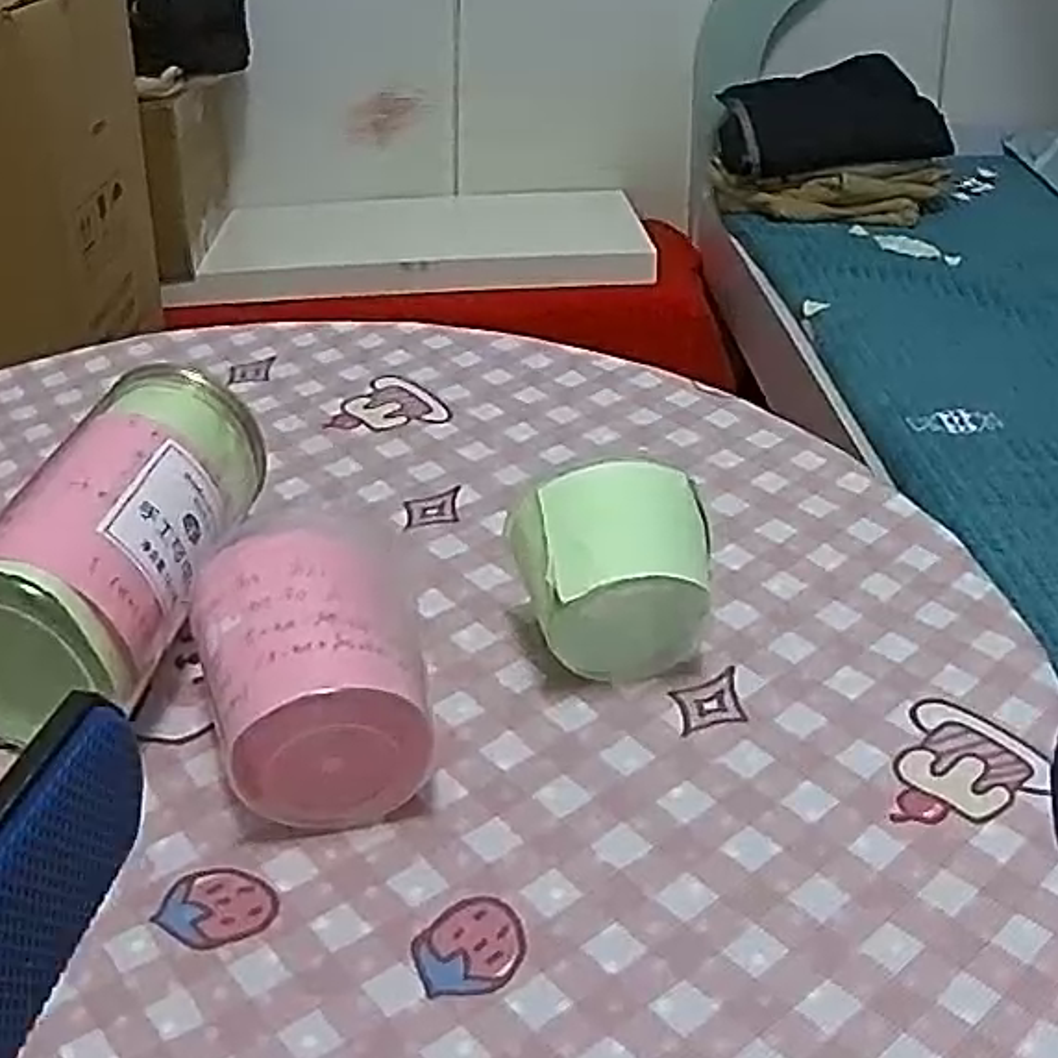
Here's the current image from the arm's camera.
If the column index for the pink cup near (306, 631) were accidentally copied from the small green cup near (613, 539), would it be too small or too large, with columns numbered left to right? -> too large
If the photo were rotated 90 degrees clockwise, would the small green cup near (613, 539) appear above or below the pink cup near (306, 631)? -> below
